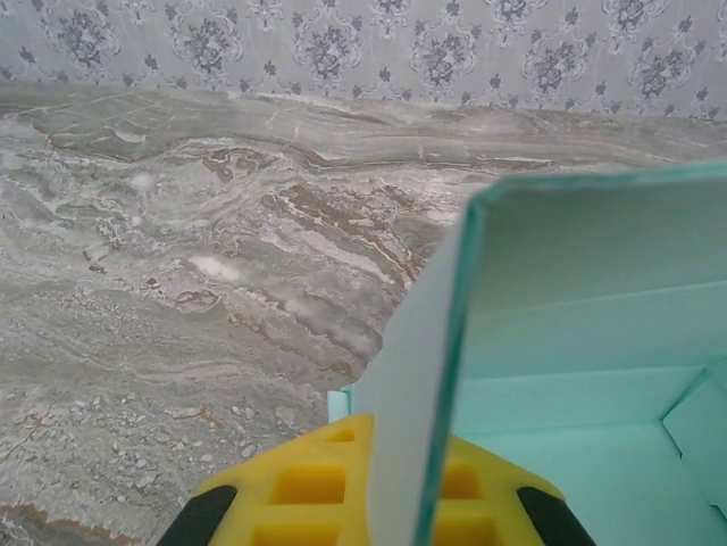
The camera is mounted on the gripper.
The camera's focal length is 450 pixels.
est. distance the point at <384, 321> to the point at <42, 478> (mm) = 157
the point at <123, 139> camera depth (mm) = 353
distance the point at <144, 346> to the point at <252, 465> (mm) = 169
